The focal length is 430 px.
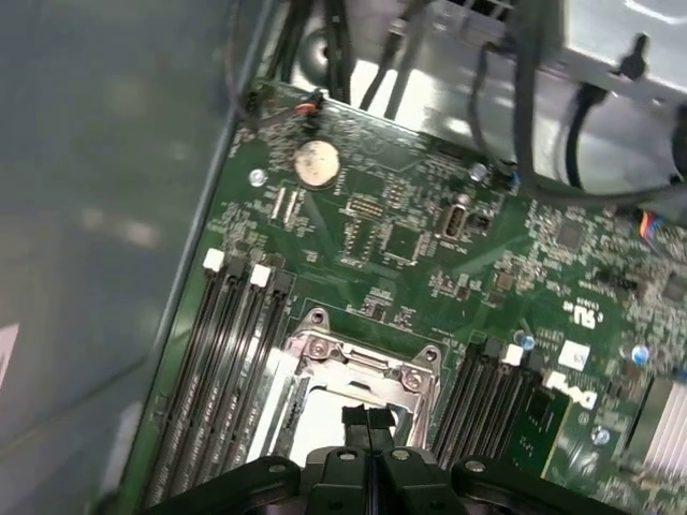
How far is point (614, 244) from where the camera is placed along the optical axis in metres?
0.203

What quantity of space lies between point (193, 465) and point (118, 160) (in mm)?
153

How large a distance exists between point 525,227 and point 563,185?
26 millimetres

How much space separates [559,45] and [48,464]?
197 millimetres

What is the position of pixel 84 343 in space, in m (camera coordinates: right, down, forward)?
(-0.079, 0.025, 0.129)

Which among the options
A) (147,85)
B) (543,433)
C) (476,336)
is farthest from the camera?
(476,336)

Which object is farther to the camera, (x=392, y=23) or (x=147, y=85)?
(x=392, y=23)

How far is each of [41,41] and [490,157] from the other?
0.175m

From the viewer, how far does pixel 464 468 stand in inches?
4.26

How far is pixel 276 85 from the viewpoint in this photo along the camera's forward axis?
19.4 cm

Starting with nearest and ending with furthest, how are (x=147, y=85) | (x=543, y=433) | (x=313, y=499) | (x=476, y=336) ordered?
(x=313, y=499)
(x=147, y=85)
(x=543, y=433)
(x=476, y=336)

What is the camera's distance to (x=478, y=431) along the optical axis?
0.666ft

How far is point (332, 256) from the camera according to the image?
199 millimetres

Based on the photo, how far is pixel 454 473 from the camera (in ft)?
0.355

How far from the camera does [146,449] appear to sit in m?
0.201

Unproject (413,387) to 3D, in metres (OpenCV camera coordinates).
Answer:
(0.033, 0.058, 0.197)

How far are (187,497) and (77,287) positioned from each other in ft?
0.211

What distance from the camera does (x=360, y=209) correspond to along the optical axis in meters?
0.198

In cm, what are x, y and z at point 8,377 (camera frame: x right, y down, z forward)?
(-7.8, 2.7, 9.8)

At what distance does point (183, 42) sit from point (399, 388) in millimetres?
162

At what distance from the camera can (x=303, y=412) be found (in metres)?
0.194

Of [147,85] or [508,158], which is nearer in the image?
[147,85]
